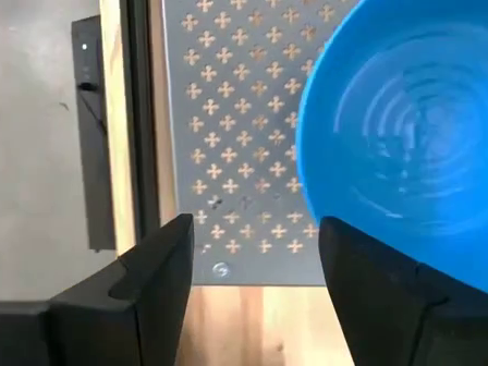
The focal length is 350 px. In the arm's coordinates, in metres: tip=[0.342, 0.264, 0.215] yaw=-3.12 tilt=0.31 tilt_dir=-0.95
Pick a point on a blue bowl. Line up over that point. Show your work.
Blue bowl: pixel (436, 137)
Where the gripper would land: (276, 197)
Gap right in the picture ~ 0.069 m
Gap up in the picture ~ 0.030 m
Picture right, in the arm's axes = (cos(yaw), sin(yaw)) = (cos(-3.12), sin(-3.12)) = (-1.000, -0.022)
Picture up, in the arm's axes = (-sin(yaw), cos(yaw)) = (0.022, -1.000)
Move = gap right * picture right + gap up * picture up = 0.069 * (-1.000, -0.022) + 0.030 * (0.022, -1.000) = (-0.068, -0.032) m
Goal = tip + move = (0.342, 0.264) + (-0.068, -0.032) = (0.274, 0.232) m
Distance to move = sqrt((-0.068)**2 + (-0.032)**2) = 0.075 m
Already lined up (within 0.02 m)? 0.075 >= 0.02, so no
